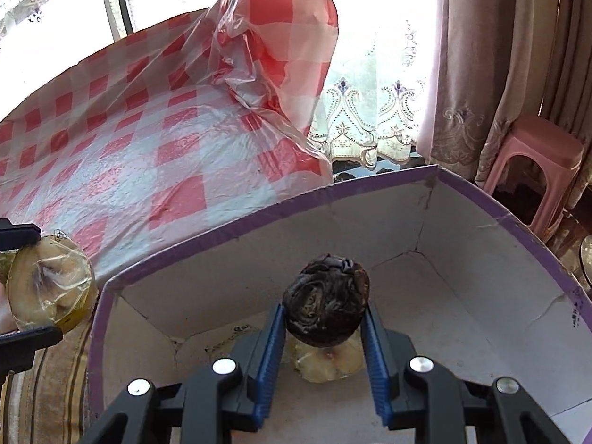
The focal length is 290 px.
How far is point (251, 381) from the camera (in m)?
0.074
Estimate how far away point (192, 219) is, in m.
0.219
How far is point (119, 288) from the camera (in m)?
0.179
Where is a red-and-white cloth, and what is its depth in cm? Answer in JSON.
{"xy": [177, 130], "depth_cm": 34.0}
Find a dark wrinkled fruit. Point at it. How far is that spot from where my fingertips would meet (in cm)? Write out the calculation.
Where the fingertips would meet: at (326, 320), depth ≈ 12.9 cm
Dark wrinkled fruit: at (326, 301), depth ≈ 11.1 cm
Forward = object depth - fingertip depth = 11.1 - 12.9 = -1.8 cm
Right of the fingertips ≈ 0.0 cm
Down from the fingertips ≈ -1.3 cm
Distance = √(forward² + right² + down²) = √((-1.8)² + 0.0² + (-1.3)²) = 2.2 cm
